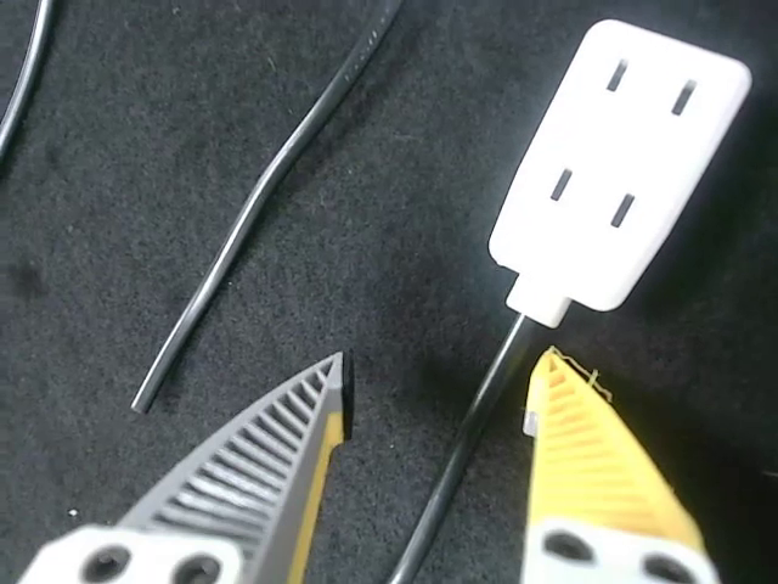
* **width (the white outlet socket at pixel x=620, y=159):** 30 mm
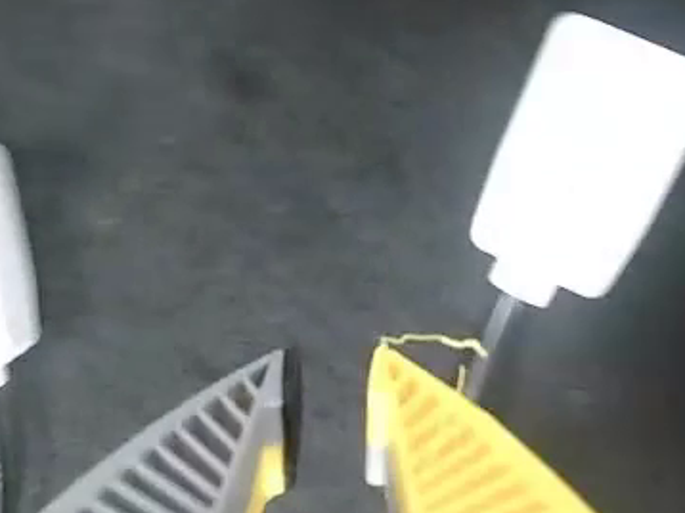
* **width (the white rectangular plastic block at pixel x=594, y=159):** 35 mm
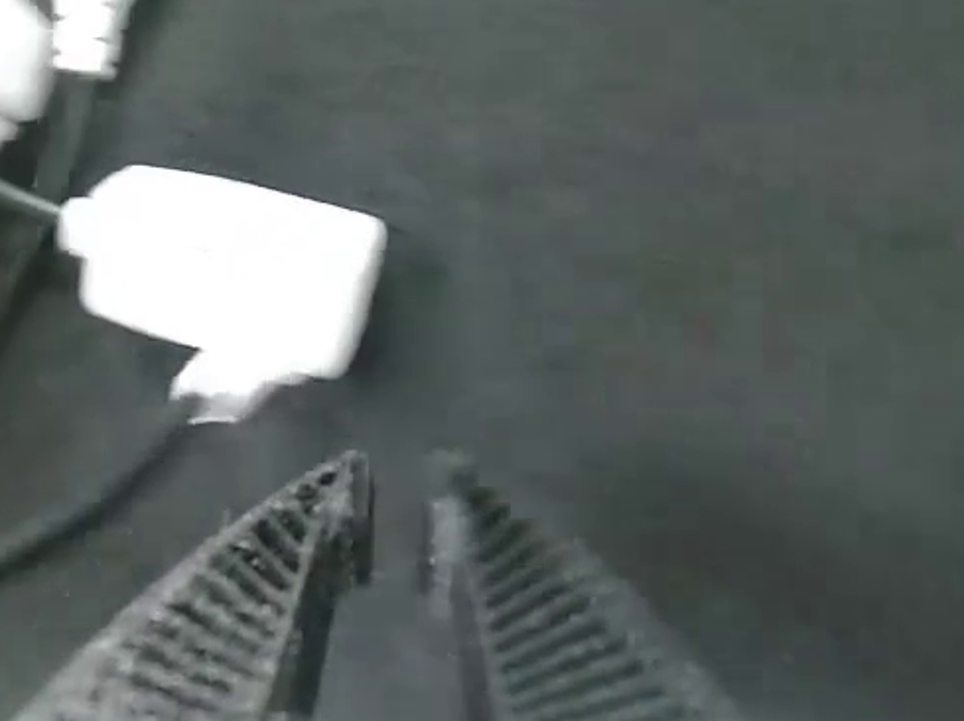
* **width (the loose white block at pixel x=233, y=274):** 53 mm
